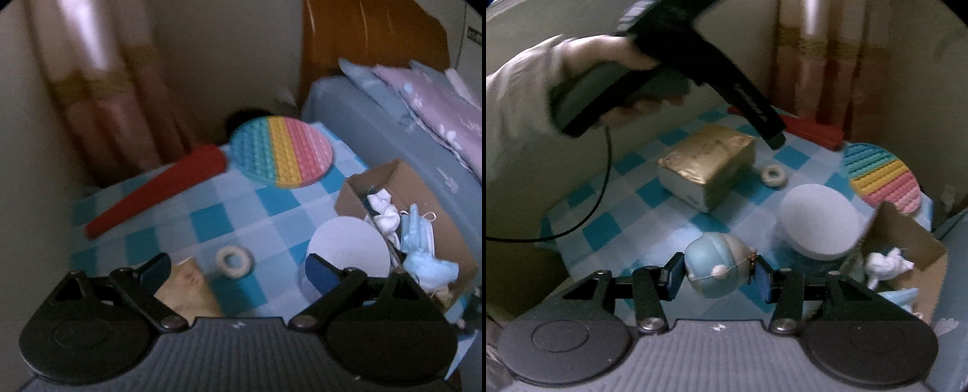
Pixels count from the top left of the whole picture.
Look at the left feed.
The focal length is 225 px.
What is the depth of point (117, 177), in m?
0.512
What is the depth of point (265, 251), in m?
0.290
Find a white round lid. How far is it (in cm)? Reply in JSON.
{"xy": [349, 244], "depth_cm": 21.3}
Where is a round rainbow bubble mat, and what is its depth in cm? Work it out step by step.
Location: (281, 150)
Opposite edges: (230, 140), (331, 163)
Size in pixels = sqrt((331 - 230)^2 + (163 - 140)^2) = 104 px
Real size: about 19.1 cm
Depth = focal length * real size / size in pixels = 225 * 19.1 / 104 = 41.3 cm
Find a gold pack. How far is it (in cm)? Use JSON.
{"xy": [187, 289], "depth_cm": 20.4}
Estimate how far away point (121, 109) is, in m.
0.339
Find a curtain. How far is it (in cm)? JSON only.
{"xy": [99, 90], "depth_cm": 29.6}
